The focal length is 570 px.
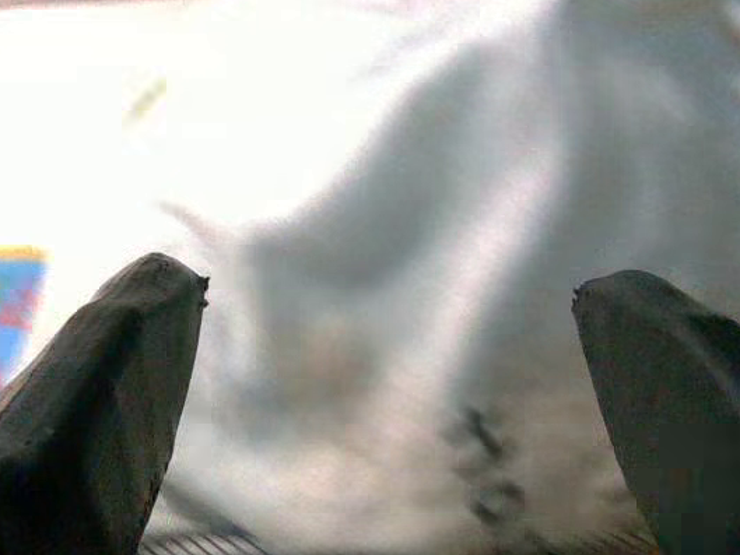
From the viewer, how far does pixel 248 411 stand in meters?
0.165

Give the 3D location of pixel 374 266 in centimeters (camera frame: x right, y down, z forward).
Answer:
(0.1, -0.3, 14.7)

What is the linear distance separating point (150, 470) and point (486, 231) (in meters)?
0.092

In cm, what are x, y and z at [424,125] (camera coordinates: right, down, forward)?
(1.3, -3.7, 13.8)

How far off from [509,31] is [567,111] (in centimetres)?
2.3

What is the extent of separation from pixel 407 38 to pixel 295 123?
0.040m

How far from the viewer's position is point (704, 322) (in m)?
0.077

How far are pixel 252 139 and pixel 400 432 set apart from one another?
97mm

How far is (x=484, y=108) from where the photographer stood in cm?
13.4

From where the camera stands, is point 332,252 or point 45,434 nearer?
point 45,434

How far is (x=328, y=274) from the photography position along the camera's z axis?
0.493ft

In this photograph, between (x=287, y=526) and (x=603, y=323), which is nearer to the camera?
(x=603, y=323)

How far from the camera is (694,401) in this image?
0.072 metres

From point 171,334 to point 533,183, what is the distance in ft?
0.292

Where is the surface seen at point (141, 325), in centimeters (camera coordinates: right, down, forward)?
(-2.9, 0.6, 7.1)

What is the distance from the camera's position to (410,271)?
0.477 feet

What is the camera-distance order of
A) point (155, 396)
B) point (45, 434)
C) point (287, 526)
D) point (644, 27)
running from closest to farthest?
point (45, 434)
point (155, 396)
point (644, 27)
point (287, 526)

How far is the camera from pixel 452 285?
143mm

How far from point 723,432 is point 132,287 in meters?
0.077

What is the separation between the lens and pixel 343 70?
0.165 m

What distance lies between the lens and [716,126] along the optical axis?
5.19 inches

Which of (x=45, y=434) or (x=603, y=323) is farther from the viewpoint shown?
(x=603, y=323)

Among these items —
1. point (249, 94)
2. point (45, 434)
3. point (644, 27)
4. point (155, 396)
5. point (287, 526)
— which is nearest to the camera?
point (45, 434)
